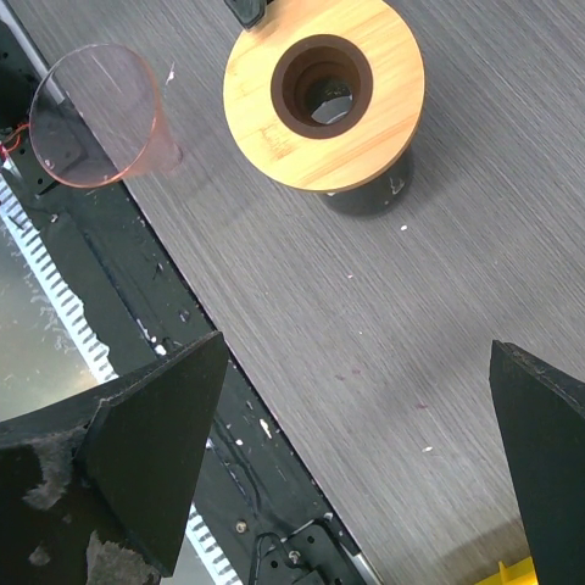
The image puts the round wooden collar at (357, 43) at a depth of twenty-eight centimetres.
